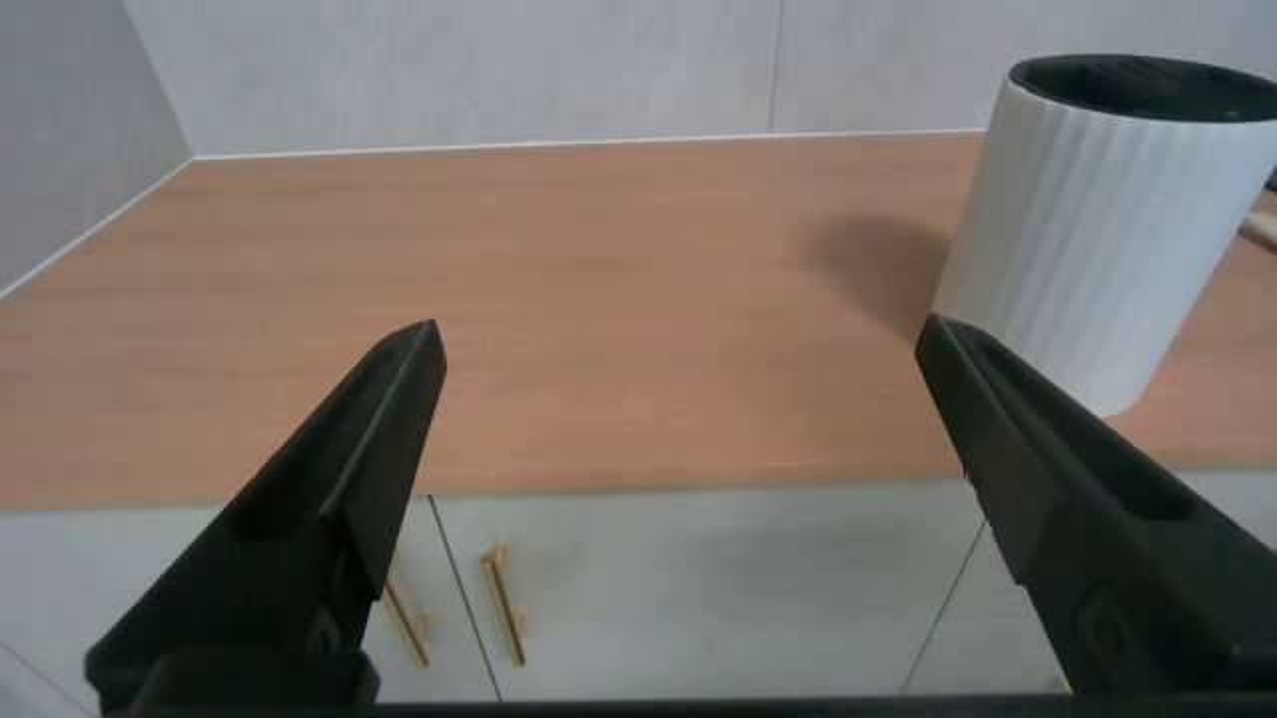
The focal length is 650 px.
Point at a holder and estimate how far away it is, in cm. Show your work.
Location: (1096, 220)
Endpoints: (987, 132), (1214, 265)
Apparent size = sqrt((1214 - 987)**2 + (265 - 132)**2) = 263 px
True size ~ 15.0 cm
Depth = focal length * true size / apparent size = 650 * 15.0 / 263 = 37.1 cm
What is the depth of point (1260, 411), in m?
0.445
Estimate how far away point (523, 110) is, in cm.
86.0
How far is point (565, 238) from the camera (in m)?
0.660
